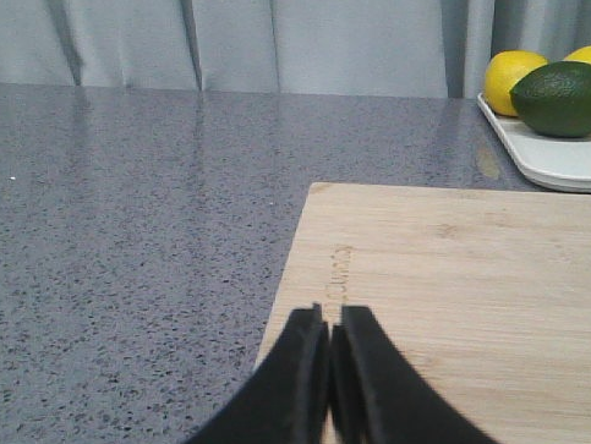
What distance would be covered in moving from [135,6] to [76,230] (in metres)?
0.37

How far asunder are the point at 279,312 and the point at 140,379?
5.9cm

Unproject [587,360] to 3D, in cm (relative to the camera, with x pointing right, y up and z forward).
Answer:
(11.0, -5.2, 22.2)

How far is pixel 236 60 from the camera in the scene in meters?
0.66

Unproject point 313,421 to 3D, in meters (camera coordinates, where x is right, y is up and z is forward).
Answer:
(0.003, -0.030, 0.093)

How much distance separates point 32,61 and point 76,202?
36.3cm

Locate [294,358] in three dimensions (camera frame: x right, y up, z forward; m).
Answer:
(0.000, -0.022, 0.099)

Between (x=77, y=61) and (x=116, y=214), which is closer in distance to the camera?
(x=116, y=214)

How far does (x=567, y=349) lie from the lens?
22.8 cm

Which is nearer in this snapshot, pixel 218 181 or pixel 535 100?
pixel 218 181

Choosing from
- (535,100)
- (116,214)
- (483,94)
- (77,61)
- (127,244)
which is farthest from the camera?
(77,61)

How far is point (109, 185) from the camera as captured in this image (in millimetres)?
426

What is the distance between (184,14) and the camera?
0.65 meters

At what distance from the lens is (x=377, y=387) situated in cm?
8.8

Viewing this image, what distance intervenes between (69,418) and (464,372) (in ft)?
0.46

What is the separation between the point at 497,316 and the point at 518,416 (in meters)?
0.06

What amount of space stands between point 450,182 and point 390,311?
7.82 inches

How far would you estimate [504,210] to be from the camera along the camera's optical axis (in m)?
0.34

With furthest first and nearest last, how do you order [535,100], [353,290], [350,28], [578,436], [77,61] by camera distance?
[77,61], [350,28], [535,100], [353,290], [578,436]

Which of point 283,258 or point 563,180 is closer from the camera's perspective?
point 283,258

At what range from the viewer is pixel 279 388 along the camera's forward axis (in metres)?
0.09

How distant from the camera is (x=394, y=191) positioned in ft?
1.21

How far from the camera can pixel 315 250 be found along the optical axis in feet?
0.98
